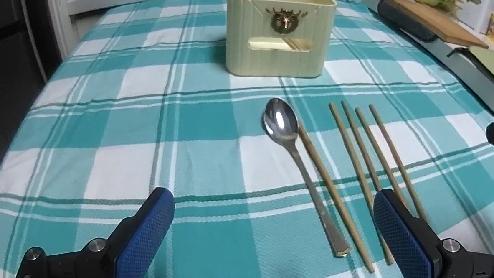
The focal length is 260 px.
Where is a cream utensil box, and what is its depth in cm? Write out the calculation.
Pixel: (281, 33)
Opposite edges: (226, 27), (330, 32)
Span in pixels = √((330 - 226)² + (32 - 27)²) = 104 px
Actual span ≈ 15.2 cm
Distance from the camera = focal length × actual span / span in pixels = 260 × 15.2 / 104 = 38.0 cm
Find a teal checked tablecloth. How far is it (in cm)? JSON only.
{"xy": [128, 110], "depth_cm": 31.1}
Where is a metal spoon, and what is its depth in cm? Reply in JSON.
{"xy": [295, 160], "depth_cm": 27.6}
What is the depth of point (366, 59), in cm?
47.9
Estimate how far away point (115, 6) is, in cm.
64.3
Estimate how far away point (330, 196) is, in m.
0.24
